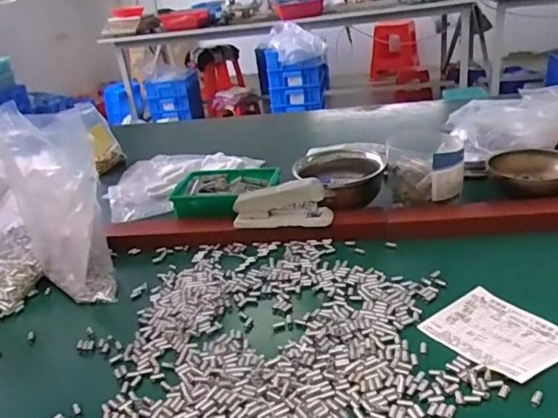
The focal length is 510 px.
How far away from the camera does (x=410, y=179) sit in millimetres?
660

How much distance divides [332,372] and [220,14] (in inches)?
103.43

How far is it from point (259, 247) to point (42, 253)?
0.27m

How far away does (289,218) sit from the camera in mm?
640

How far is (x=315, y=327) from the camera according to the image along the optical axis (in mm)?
488

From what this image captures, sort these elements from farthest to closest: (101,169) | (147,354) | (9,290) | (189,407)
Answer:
(101,169) → (9,290) → (147,354) → (189,407)

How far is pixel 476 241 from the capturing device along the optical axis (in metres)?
0.67

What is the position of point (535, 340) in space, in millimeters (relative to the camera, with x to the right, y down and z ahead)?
(222, 114, 440)

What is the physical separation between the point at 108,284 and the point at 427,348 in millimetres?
376

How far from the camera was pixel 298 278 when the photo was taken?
570mm

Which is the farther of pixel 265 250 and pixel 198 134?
pixel 198 134

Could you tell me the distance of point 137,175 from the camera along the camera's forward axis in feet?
2.95

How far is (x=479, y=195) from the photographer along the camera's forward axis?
0.67 meters

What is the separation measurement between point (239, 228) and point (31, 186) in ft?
0.82

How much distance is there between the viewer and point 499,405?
38.4cm

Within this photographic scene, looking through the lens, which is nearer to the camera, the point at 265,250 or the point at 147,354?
the point at 147,354

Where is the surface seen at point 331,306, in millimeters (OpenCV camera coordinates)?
(54, 99, 522)

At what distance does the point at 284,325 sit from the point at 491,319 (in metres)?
0.20

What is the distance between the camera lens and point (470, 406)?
38.7 centimetres

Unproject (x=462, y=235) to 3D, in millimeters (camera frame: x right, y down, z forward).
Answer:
(240, 34, 666)

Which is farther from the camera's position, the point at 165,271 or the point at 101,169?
the point at 101,169

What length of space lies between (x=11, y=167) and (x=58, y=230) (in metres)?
0.09

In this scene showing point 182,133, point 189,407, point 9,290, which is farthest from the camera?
point 182,133
